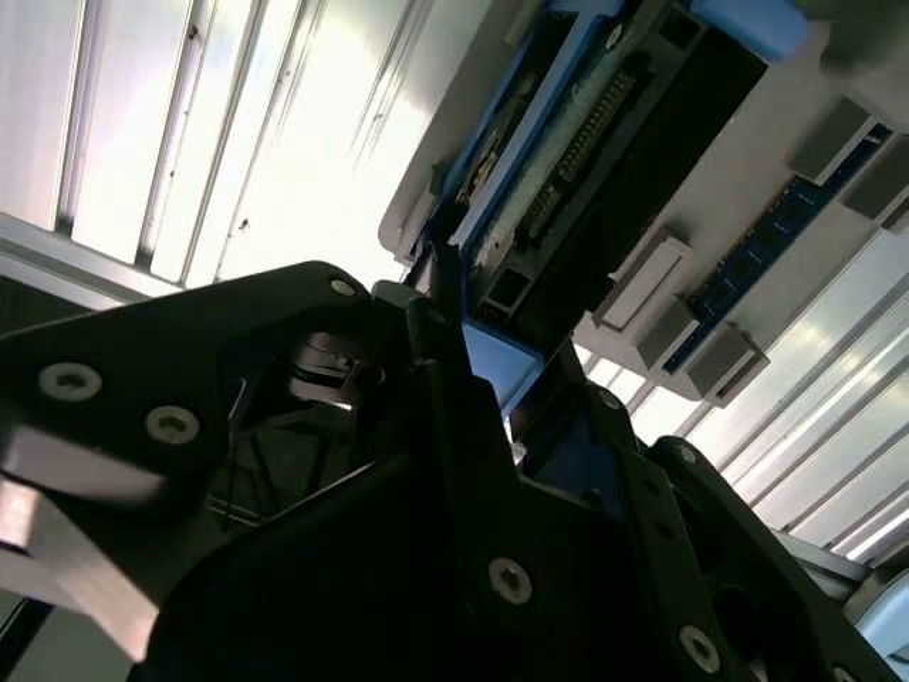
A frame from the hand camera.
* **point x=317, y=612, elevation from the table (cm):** 23.2
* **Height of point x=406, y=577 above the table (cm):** 22.5
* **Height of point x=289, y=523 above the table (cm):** 22.2
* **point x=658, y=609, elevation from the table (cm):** 22.6
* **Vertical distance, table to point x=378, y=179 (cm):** 0.0
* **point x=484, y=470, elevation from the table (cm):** 21.1
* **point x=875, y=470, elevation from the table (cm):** 0.0
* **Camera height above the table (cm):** 26.8
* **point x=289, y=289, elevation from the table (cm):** 18.0
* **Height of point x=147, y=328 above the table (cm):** 20.2
